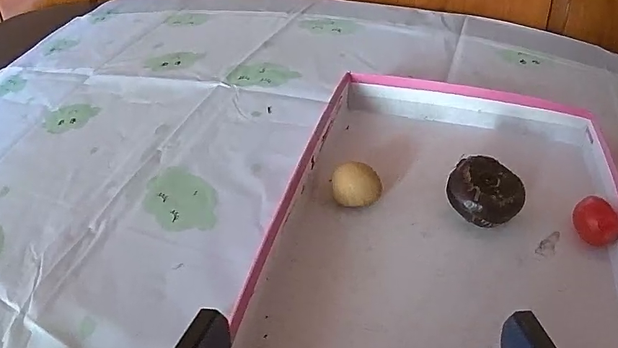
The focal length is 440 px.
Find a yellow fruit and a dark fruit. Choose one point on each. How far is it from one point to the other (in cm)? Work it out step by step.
Yellow fruit: at (356, 185), depth ≈ 24.7 cm
Dark fruit: at (485, 189), depth ≈ 23.7 cm
Difference in the image plane ≈ 7.1 cm
Depth difference = 24.7 - 23.7 = 1.0 cm
Total distance = sqrt(difference in the image plane^2 + depth difference^2) = sqrt(7.1^2 + 1.0^2) = 7.2 cm
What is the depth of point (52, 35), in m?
0.513
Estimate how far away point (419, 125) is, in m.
0.322
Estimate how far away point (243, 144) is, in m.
0.309
